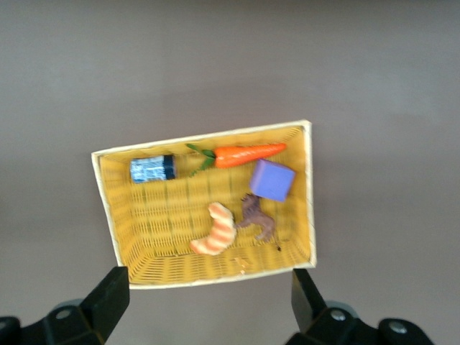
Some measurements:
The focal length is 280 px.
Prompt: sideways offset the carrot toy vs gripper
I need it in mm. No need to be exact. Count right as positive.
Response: 6

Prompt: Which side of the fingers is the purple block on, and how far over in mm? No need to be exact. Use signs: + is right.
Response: 88

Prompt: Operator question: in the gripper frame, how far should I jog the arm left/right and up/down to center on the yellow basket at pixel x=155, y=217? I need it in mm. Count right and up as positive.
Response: (-144, -79)

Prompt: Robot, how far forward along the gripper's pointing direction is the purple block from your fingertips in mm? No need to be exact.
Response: 351

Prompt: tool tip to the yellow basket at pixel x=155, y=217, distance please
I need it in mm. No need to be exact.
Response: 443

